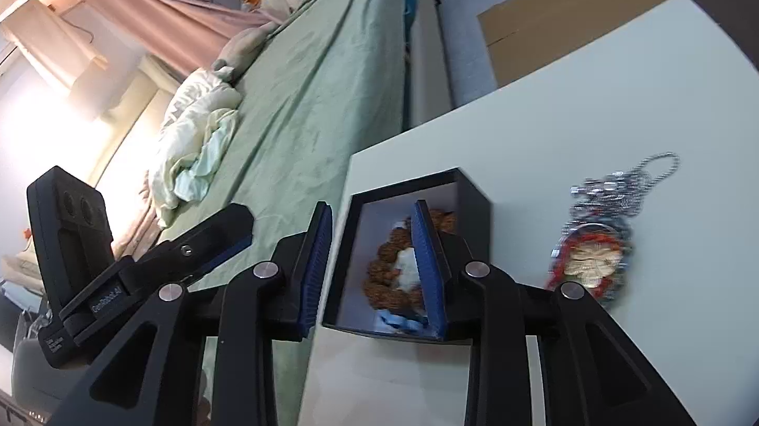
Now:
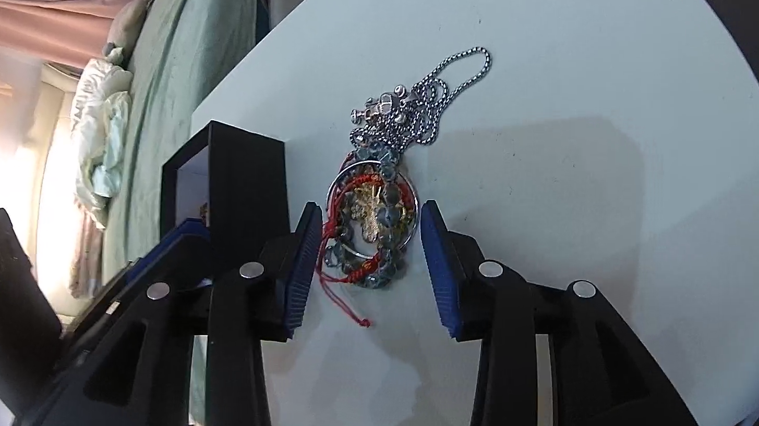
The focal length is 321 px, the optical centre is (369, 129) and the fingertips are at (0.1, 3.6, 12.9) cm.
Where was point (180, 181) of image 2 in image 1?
[363, 216]
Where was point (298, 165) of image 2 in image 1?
[506, 223]
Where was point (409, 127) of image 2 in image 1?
[621, 203]
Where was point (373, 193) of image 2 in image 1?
[595, 250]
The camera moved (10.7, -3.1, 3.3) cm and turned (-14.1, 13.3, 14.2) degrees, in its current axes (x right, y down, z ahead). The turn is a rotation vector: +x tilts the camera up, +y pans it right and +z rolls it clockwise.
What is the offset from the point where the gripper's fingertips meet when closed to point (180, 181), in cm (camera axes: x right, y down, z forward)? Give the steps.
Match in image 1: (363, 216)
Lens distortion: too large to triangulate
Depth by eye ≈ 24.5 cm
Right of the camera ≈ -16.6 cm
Down from the camera ≈ 4.6 cm
Offset = (right, down, depth) - fingertips = (-16.6, 4.6, 24.5) - (0.1, 3.6, 12.9) = (-16.7, 1.0, 11.6) cm
Between the fingers? no
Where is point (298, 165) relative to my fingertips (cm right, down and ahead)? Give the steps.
Match in image 1: (506, 223)
Lens distortion: too large to triangulate
Depth by eye ≈ 21.4 cm
Right of the camera = (x - centre x) × depth / focal length = (298 - 369) × 21.4 / 321 = -4.7 cm
Down from the camera = (y - centre y) × depth / focal length = (165 - 129) × 21.4 / 321 = 2.4 cm
Offset = (right, down, depth) - fingertips = (-4.7, 2.4, 21.4) - (0.1, 3.6, 12.9) = (-4.8, -1.2, 8.5) cm
Between the fingers? no
